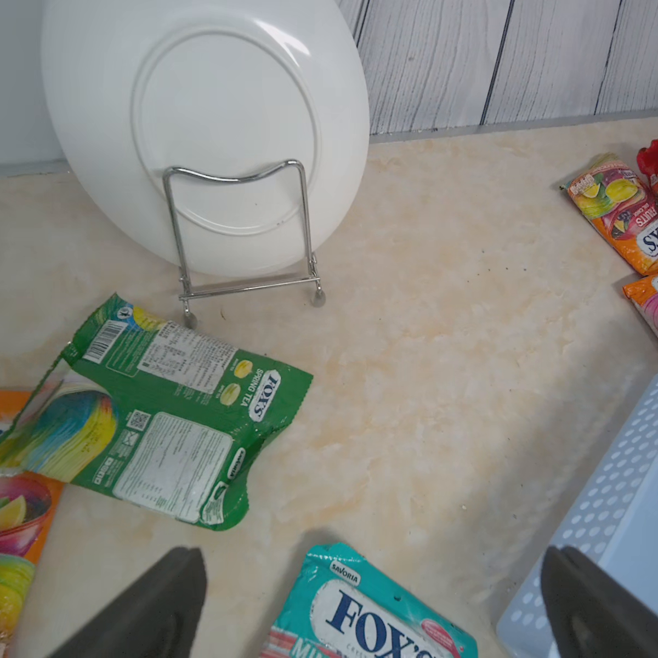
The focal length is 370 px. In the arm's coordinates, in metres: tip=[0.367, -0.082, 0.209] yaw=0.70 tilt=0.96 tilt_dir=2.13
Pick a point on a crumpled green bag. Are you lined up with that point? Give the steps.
Crumpled green bag: pixel (176, 398)
Going straight down, the gripper lands at: (311, 555)
Offset right in the image ≈ -0.107 m
Offset up in the image ≈ 0.095 m
Image right, in the arm's axes = (cos(yaw), sin(yaw)) = (cos(0.70), sin(0.70)) = (0.765, 0.644)
Image up, in the arm's axes = (-sin(yaw), cos(yaw)) = (-0.644, 0.765)
Move = offset right × image right + offset up × image up = -0.107 × (0.765, 0.644) + 0.095 × (-0.644, 0.765) = (-0.143, 0.004) m
Goal = tip + move = (0.367, -0.082) + (-0.143, 0.004) = (0.224, -0.078) m
Length of the move = √((-0.143)² + 0.004²) = 0.143 m
Lined up (within 0.02 m)? 0.143 ≥ 0.02, so no
